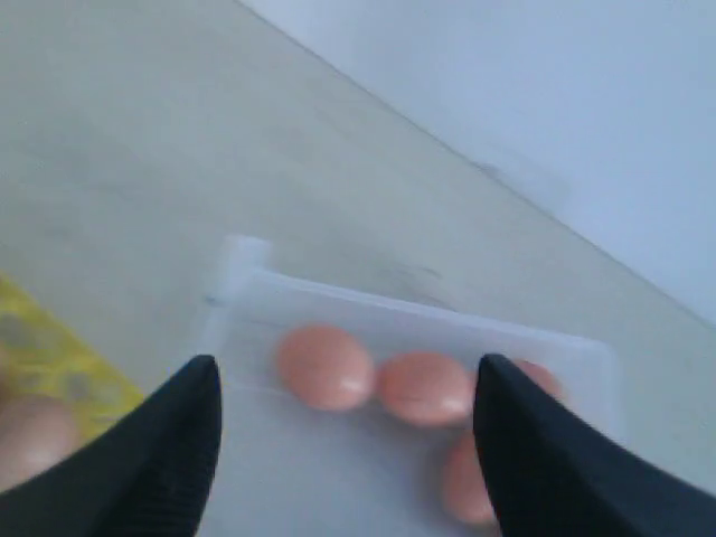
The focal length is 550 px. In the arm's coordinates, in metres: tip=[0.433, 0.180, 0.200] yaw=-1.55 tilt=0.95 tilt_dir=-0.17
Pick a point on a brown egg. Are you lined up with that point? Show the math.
Brown egg: pixel (327, 368)
Going straight down, the gripper lands at: (243, 512)
Error right in the image ≈ 0.034 m
Error up in the image ≈ 0.070 m
Image right, in the arm's axes = (cos(yaw), sin(yaw)) = (cos(-1.55), sin(-1.55)) = (0.021, -1.000)
Image up, in the arm's axes = (-sin(yaw), cos(yaw)) = (1.000, 0.021)
Move = error right × image right + error up × image up = 0.034 × (0.021, -1.000) + 0.070 × (1.000, 0.021) = (0.071, -0.033) m
New position = tip + move = (0.433, 0.180) + (0.071, -0.033) = (0.504, 0.147) m
Length of the move = √(0.071² + (-0.033)²) = 0.078 m
Lined up (within 0.02 m)? 0.078 ≥ 0.02, so no
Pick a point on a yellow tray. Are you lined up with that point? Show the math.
Yellow tray: pixel (48, 363)
Going straight down, the gripper lands at: (243, 512)
Error right in the image ≈ -0.109 m
Error up in the image ≈ 0.064 m
Image right, in the arm's axes = (cos(yaw), sin(yaw)) = (cos(-1.55), sin(-1.55)) = (0.021, -1.000)
Image up, in the arm's axes = (-sin(yaw), cos(yaw)) = (1.000, 0.021)
Move = error right × image right + error up × image up = -0.109 × (0.021, -1.000) + 0.064 × (1.000, 0.021) = (0.062, 0.110) m
New position = tip + move = (0.433, 0.180) + (0.062, 0.110) = (0.495, 0.290) m
Length of the move = √(0.062² + 0.110²) = 0.126 m
Lined up (within 0.02 m)? 0.126 ≥ 0.02, so no
